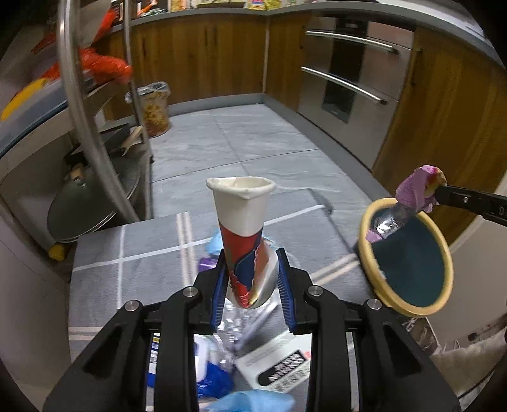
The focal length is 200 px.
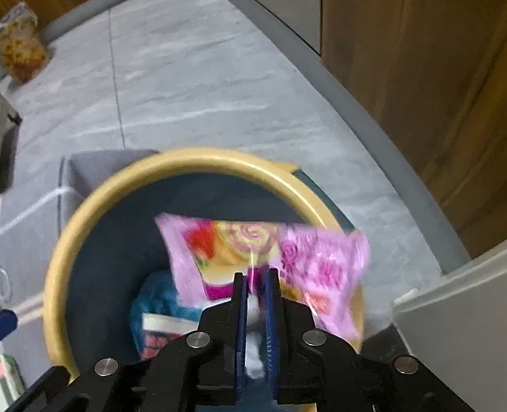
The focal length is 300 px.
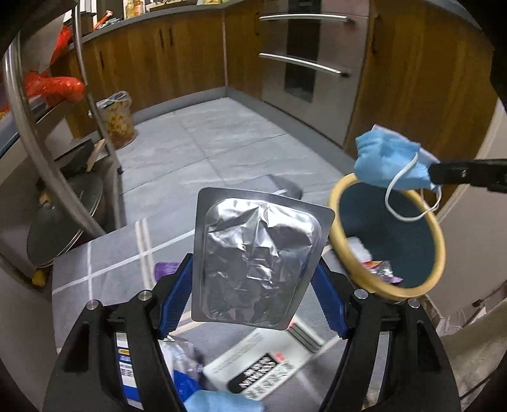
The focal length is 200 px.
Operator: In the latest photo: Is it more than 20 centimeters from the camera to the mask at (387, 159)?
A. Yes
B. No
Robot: B.
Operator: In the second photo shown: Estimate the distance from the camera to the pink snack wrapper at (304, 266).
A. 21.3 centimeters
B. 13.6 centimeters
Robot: B.
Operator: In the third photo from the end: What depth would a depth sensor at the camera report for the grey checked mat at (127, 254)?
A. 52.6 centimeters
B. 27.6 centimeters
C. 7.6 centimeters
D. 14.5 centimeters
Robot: B.
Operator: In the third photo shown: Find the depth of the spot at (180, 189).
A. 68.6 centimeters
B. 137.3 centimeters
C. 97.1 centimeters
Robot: A.
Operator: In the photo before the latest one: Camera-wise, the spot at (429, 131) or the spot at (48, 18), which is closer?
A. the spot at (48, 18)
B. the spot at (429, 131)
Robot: B.
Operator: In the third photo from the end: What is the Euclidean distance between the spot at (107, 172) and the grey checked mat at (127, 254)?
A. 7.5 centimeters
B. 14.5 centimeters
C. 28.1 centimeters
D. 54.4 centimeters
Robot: B.
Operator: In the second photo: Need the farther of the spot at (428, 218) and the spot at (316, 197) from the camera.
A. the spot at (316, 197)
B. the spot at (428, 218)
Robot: B.
